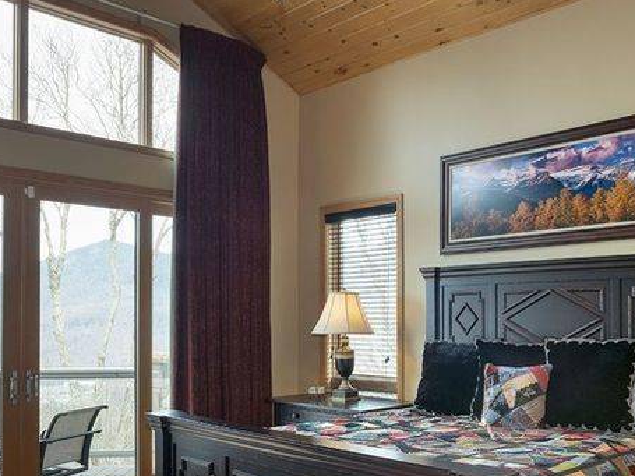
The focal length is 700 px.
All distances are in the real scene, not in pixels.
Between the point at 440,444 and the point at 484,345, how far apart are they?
107 centimetres

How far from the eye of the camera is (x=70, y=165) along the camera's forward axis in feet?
16.2

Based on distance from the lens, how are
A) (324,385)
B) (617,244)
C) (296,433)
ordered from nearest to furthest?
(296,433) → (617,244) → (324,385)

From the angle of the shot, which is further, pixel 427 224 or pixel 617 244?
pixel 427 224

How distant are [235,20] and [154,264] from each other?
199cm

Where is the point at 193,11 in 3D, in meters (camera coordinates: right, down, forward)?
(-0.90, -1.67, 5.62)

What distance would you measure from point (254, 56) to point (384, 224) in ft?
5.47

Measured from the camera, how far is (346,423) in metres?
3.73

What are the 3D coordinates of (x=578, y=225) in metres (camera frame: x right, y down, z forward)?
(1.58, -0.07, 4.08)

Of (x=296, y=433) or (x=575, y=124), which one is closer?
(x=296, y=433)

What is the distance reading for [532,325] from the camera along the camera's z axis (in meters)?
4.12

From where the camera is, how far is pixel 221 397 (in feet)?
17.0

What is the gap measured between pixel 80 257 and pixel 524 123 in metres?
3.09

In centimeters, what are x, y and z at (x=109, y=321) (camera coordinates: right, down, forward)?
(-141, 60, 499)

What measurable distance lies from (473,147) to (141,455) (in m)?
3.22

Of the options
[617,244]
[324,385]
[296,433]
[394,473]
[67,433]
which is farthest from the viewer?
[324,385]

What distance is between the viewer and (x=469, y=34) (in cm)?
485

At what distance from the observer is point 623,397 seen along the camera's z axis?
10.6 ft

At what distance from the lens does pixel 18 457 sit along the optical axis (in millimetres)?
4510

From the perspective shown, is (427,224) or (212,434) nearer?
(212,434)

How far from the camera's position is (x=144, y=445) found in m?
5.08

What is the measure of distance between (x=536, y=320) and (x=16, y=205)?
3.34 meters

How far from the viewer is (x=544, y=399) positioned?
135 inches
